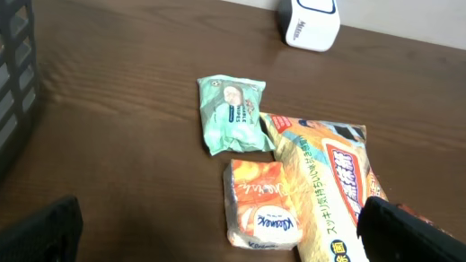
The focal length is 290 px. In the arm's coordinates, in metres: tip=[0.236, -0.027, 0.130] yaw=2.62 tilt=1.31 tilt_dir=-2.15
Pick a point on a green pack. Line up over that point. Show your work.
Green pack: pixel (231, 95)
Spot straight below the gripper: below the picture
Offset right in the picture ~ 0.039 m
Offset up in the picture ~ 0.199 m
Picture right, in the arm's axes = (cos(yaw), sin(yaw)) = (cos(2.62), sin(2.62)) = (-0.867, 0.498)
Picture up, in the arm's axes = (-sin(yaw), cos(yaw)) = (-0.498, -0.867)
Move = offset right * picture right + offset up * picture up = 0.039 * (-0.867, 0.498) + 0.199 * (-0.498, -0.867) = (-0.133, -0.153) m
New position = tip + move = (0.236, -0.027) + (-0.133, -0.153) = (0.103, -0.180) m
Length of the move = sqrt((-0.133)**2 + (-0.153)**2) = 0.203 m
Lined up already (within 0.02 m)? 0.203 >= 0.02, so no
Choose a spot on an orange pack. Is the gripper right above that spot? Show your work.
Orange pack: pixel (259, 206)
Spot straight below the gripper: below the picture
Offset right in the picture ~ 0.062 m
Offset up in the picture ~ 0.075 m
Picture right, in the arm's axes = (cos(yaw), sin(yaw)) = (cos(2.62), sin(2.62)) = (-0.867, 0.498)
Picture up, in the arm's axes = (-sin(yaw), cos(yaw)) = (-0.498, -0.867)
Move = offset right * picture right + offset up * picture up = 0.062 * (-0.867, 0.498) + 0.075 * (-0.498, -0.867) = (-0.091, -0.034) m
New position = tip + move = (0.236, -0.027) + (-0.091, -0.034) = (0.145, -0.061) m
Length of the move = sqrt((-0.091)**2 + (-0.034)**2) = 0.097 m
Lined up (within 0.02 m)? 0.097 >= 0.02, so no
